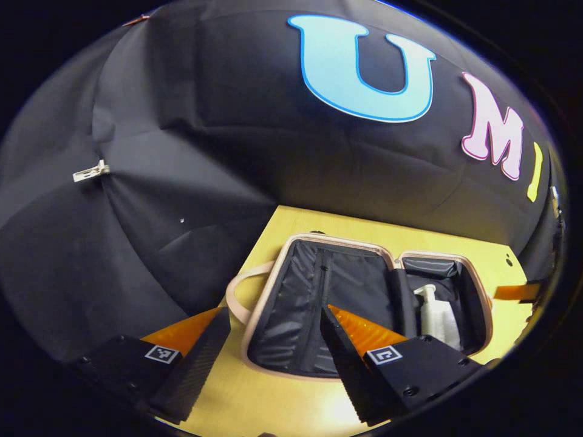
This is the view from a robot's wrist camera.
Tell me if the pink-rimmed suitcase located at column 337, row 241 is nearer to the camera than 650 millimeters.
yes
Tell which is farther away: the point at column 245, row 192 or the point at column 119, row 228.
the point at column 245, row 192
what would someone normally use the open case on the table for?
Carrying and storing small items
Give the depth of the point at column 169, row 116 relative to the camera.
344 millimeters
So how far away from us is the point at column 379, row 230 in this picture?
584 millimeters
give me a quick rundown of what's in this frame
A gripper with two black-and-orange fingers is over a yellowish table holding an open case with a dark lining and a white bottle inside, with black cloth and colorful letters behind.
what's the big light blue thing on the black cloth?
It's a cutout of the letter U.
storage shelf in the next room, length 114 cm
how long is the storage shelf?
114 cm
